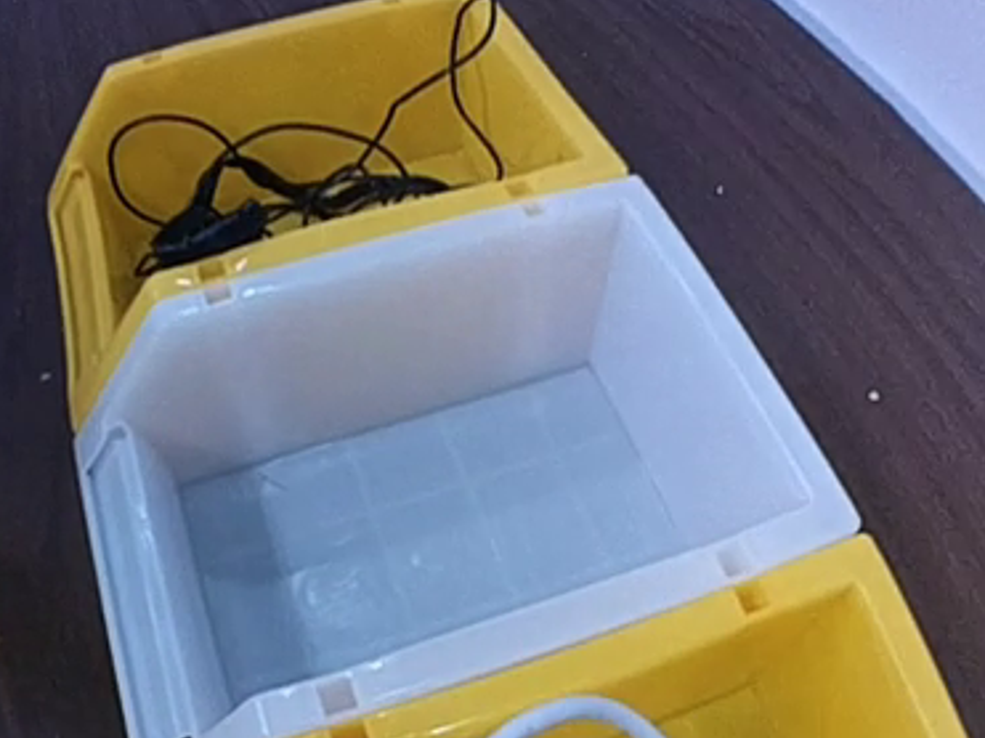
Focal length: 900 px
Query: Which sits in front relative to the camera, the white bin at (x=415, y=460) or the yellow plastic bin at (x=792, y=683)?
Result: Looks like the yellow plastic bin.
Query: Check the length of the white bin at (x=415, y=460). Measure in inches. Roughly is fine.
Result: Somewhere around 7 inches.
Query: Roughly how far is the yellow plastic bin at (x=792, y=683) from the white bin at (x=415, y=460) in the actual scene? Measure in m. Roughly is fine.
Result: Best guess: 0.14 metres.
